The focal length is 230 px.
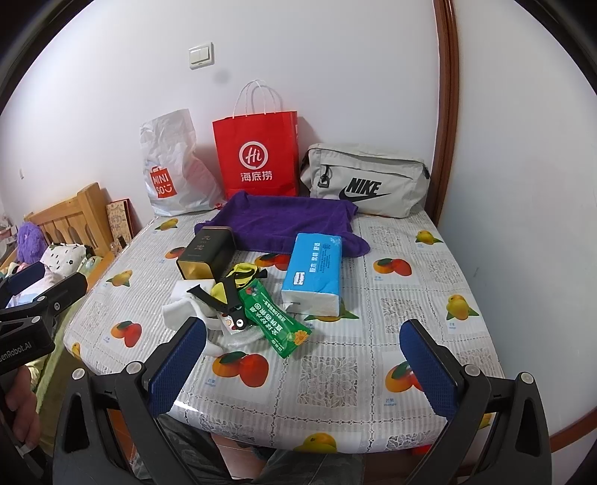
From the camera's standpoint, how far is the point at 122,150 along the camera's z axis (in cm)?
66.8

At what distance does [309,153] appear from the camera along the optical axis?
61.3cm

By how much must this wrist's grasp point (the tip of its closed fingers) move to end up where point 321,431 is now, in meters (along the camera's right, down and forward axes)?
(0.020, 0.180, 0.089)

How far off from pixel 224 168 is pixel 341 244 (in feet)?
1.450

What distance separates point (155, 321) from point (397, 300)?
1.454 ft

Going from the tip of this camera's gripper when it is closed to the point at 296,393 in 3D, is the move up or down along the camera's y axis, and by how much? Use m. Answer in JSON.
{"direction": "down", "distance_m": 0.146}

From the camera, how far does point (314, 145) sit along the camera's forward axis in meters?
0.597

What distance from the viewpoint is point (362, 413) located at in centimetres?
23.3

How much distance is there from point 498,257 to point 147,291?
835 mm

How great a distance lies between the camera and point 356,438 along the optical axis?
0.677 feet

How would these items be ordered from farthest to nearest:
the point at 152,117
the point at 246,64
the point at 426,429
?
the point at 152,117 → the point at 246,64 → the point at 426,429

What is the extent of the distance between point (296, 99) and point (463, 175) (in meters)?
0.577

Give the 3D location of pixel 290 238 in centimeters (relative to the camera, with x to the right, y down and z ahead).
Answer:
(-2.8, -3.1, 47.5)

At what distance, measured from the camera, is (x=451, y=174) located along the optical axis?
0.637 metres

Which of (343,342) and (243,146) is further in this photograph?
(243,146)

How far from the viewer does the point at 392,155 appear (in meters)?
0.572

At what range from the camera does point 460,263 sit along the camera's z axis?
0.618 m

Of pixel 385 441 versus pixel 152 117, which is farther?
pixel 152 117

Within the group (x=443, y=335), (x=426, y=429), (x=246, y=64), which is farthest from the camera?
(x=246, y=64)

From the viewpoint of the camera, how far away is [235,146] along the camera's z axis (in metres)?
0.586

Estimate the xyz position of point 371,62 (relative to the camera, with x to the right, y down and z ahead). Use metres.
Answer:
(0.212, -0.593, 0.505)

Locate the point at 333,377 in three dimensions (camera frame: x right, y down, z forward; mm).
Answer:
(41, 168, 277)

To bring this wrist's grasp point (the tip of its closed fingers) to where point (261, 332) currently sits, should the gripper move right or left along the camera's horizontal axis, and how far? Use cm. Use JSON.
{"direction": "left", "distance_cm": 6.1}

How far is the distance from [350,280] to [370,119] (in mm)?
535

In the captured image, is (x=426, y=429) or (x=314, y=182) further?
(x=314, y=182)

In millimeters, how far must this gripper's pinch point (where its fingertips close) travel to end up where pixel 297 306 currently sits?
233

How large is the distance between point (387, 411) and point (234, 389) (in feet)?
0.675
